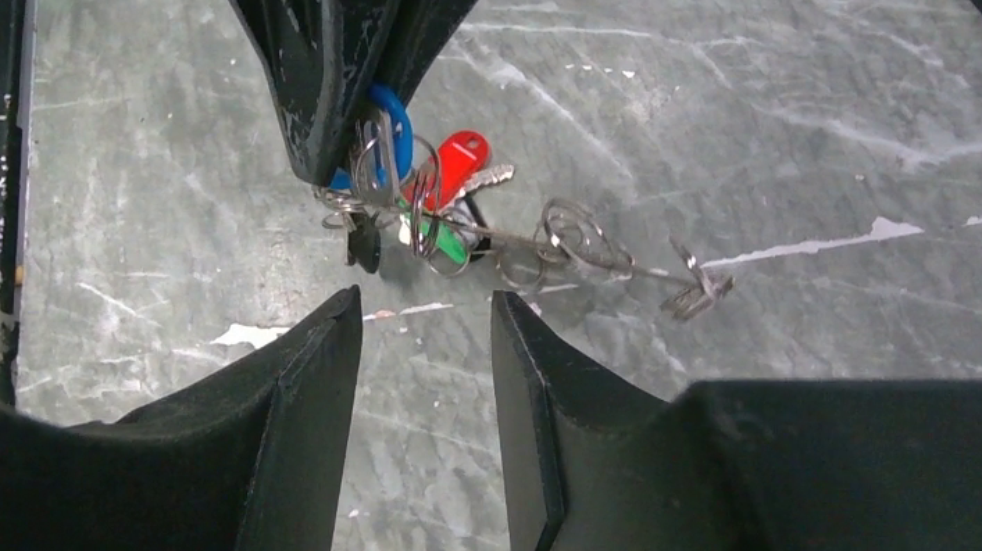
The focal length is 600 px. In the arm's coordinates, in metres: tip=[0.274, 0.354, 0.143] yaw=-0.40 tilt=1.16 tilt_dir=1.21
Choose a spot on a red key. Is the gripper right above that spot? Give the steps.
Red key: at (465, 150)
Going straight down, the gripper lands at: (466, 354)
Error right in the picture ≈ 0.001 m
Error up in the picture ≈ 0.098 m
Picture right, in the arm's axes = (cos(yaw), sin(yaw)) = (cos(-0.40), sin(-0.40)) = (0.921, -0.389)
Picture up, in the arm's axes = (-sin(yaw), cos(yaw)) = (0.389, 0.921)
Move = error right × picture right + error up × picture up = 0.001 × (0.921, -0.389) + 0.098 × (0.389, 0.921) = (0.039, 0.090) m
New position = tip + move = (0.274, 0.354) + (0.039, 0.090) = (0.313, 0.444) m
Length of the move = √(0.039² + 0.090²) = 0.098 m
Lined up (within 0.02 m)? 0.098 ≥ 0.02, so no
